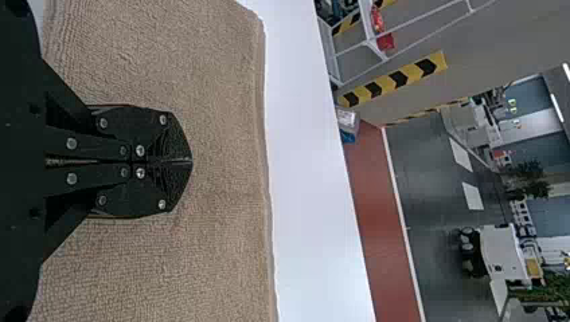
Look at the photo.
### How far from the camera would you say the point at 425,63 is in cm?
around 193 cm

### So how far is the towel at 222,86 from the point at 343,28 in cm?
around 239 cm

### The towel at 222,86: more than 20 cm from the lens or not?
yes

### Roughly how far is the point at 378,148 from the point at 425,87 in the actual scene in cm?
around 77 cm

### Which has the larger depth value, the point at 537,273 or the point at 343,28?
the point at 537,273

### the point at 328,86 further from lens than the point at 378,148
no

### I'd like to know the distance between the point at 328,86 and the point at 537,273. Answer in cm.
around 861 cm

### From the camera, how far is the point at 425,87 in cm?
around 219 cm

